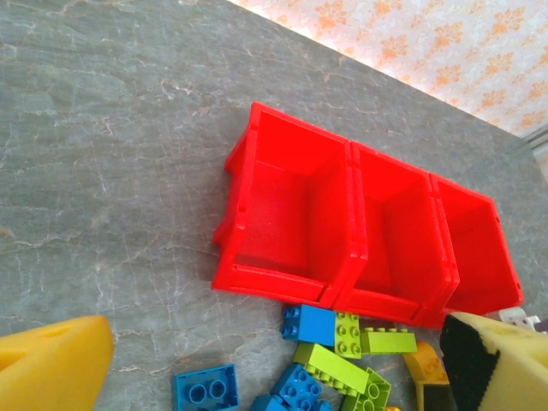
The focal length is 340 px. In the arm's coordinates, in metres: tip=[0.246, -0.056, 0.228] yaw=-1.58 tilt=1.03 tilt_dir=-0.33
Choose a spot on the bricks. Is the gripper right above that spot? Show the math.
Bricks: at (342, 360)
Where the gripper would land: (147, 368)
Error right in the picture ≈ 0.167 m
Error up in the picture ≈ 0.009 m
Picture right, in the arm's axes = (cos(yaw), sin(yaw)) = (cos(-1.58), sin(-1.58)) = (-0.009, -1.000)
Picture up, in the arm's axes = (-sin(yaw), cos(yaw)) = (1.000, -0.009)
Move = error right × picture right + error up × picture up = 0.167 × (-0.009, -1.000) + 0.009 × (1.000, -0.009) = (0.007, -0.167) m
Goal = tip + move = (0.246, -0.056) + (0.007, -0.167) = (0.253, -0.223) m
Distance to move = √(0.007² + (-0.167)²) = 0.167 m
Lined up (within 0.02 m)? 0.167 ≥ 0.02, so no
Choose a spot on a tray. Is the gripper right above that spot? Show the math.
Tray: at (360, 223)
Where the gripper would land: (147, 368)
Error right in the picture ≈ 0.164 m
Error up in the picture ≈ 0.127 m
Picture right, in the arm's axes = (cos(yaw), sin(yaw)) = (cos(-1.58), sin(-1.58)) = (-0.009, -1.000)
Picture up, in the arm's axes = (-sin(yaw), cos(yaw)) = (1.000, -0.009)
Move = error right × picture right + error up × picture up = 0.164 × (-0.009, -1.000) + 0.127 × (1.000, -0.009) = (0.126, -0.165) m
Goal = tip + move = (0.246, -0.056) + (0.126, -0.165) = (0.372, -0.221) m
Distance to move = √(0.126² + (-0.165)²) = 0.208 m
Lined up (within 0.02 m)? 0.208 ≥ 0.02, so no
